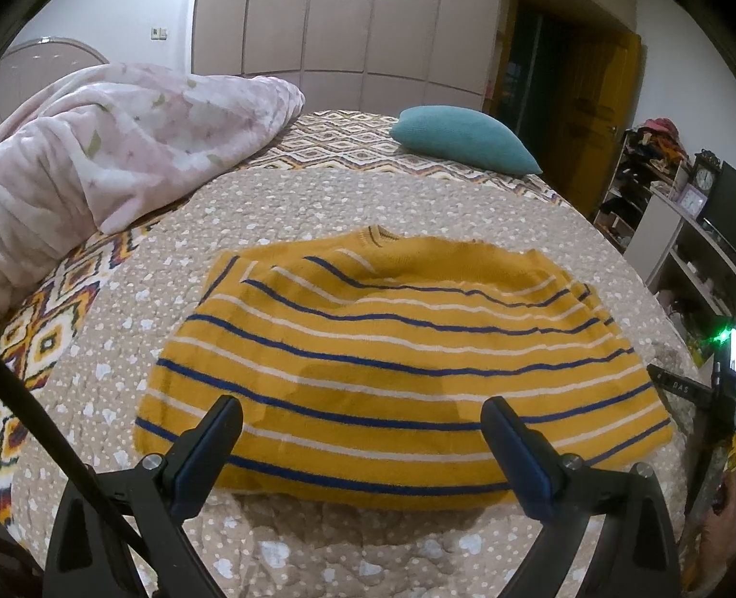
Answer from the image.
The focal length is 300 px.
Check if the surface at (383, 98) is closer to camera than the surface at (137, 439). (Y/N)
N
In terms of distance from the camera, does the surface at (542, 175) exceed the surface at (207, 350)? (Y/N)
Y
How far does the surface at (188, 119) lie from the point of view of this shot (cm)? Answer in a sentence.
The surface at (188, 119) sits about 39.1 centimeters away.
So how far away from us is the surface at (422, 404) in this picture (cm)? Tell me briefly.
Around 17.1 centimeters.
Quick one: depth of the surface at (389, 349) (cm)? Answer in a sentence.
It's roughly 19.9 centimeters from the lens.
